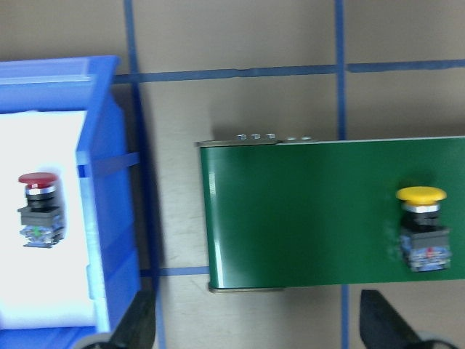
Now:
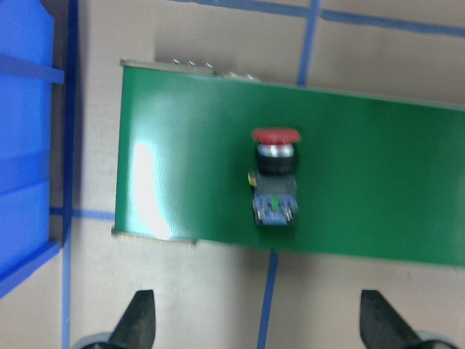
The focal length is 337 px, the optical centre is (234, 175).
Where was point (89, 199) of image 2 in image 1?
[173, 258]
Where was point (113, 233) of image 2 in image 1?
[210, 290]
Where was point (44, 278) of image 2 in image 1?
hidden
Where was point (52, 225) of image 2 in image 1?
[143, 286]
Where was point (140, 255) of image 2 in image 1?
[223, 301]
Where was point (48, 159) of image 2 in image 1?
[133, 231]
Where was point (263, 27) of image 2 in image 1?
[302, 87]
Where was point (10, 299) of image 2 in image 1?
out of view
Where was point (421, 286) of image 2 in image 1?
out of view
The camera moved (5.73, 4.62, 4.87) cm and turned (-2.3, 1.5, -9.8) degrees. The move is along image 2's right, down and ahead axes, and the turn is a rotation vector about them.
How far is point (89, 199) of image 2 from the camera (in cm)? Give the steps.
Same point in image 1: (173, 258)
Lens distortion: small
With the camera's turn undone = (173, 258) rotated by (2.3, -1.5, 9.8) degrees = (152, 232)
Disparity in x = 152 - 89 = 63 px
Pixels from centre = 152 - 234 = -82 px
Depth = (focal length · move right - pixels from centre · move ahead) / disparity = (337 · 5.73 - (-82) · 4.87) / 63 = (1931.01 - (-399.34)) / 63 = 2330.35 / 63 = 37.0 cm
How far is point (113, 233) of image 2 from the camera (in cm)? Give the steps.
Same point in image 1: (210, 290)
Lens distortion: small
With the camera's turn undone = (210, 290) rotated by (2.3, -1.5, 9.8) degrees = (184, 269)
Disparity in x = 184 - 113 = 71 px
Pixels from centre = 184 - 234 = -50 px
Depth = (focal length · move right - pixels from centre · move ahead) / disparity = (337 · 5.73 - (-50) · 4.87) / 71 = (1931.01 - (-243.5)) / 71 = 2174.51 / 71 = 30.6 cm
